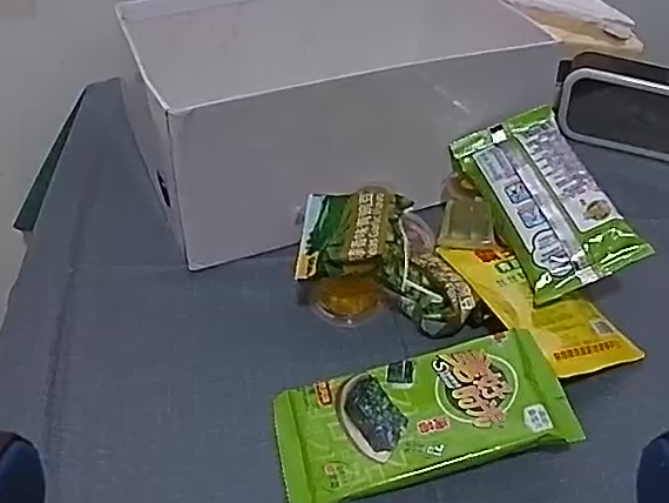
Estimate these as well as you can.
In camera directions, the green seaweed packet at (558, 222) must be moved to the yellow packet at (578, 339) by 0.3 centimetres right, 6.8 centimetres down and 3.5 centimetres back.
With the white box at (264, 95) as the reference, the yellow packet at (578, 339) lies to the right in the picture.
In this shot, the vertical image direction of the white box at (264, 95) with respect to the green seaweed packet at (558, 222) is up.
